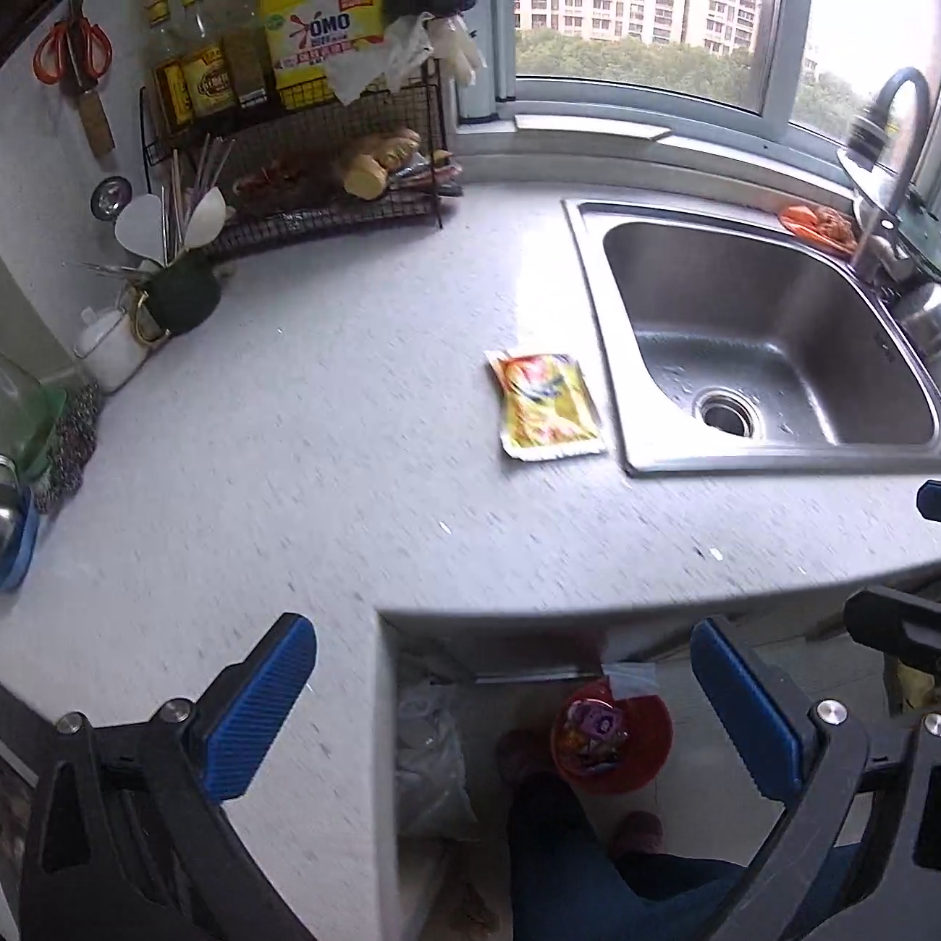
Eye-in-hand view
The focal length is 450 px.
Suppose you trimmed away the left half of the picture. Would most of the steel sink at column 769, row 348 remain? yes
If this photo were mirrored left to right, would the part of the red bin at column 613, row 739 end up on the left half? yes
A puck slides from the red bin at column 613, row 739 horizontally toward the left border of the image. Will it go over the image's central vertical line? yes
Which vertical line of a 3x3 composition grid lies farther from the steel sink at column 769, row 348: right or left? left
